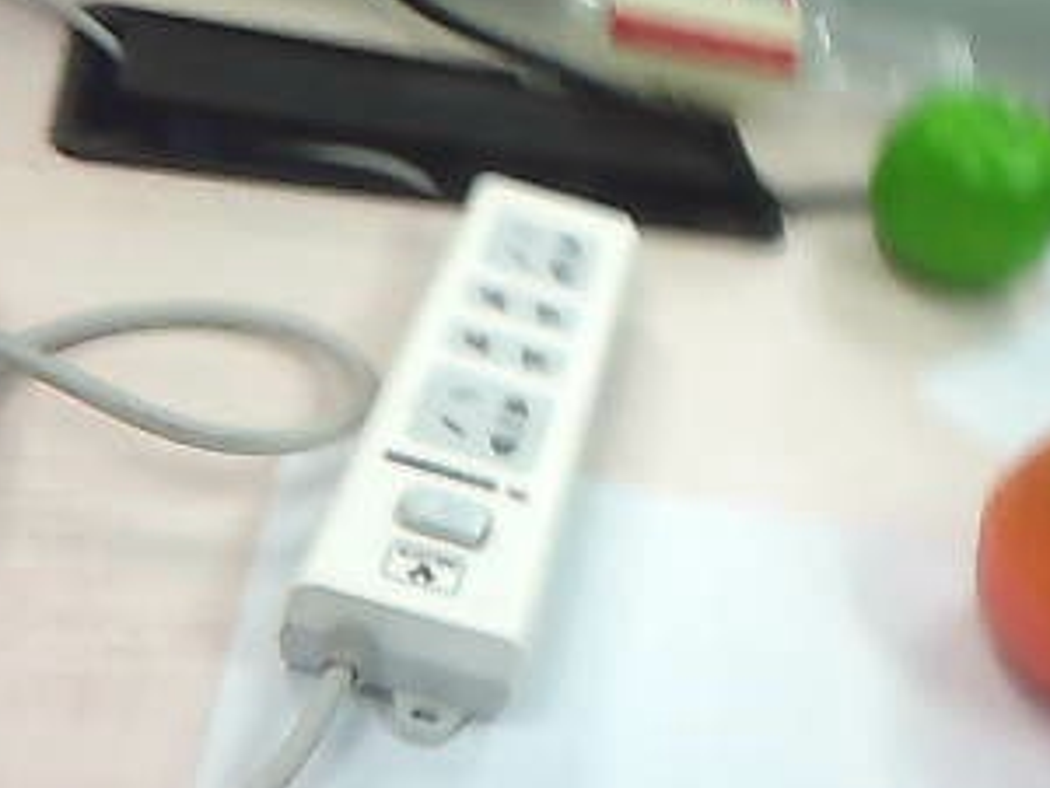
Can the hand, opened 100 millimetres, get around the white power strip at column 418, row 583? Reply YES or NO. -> YES.
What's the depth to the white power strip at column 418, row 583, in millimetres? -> Approximately 365 millimetres.
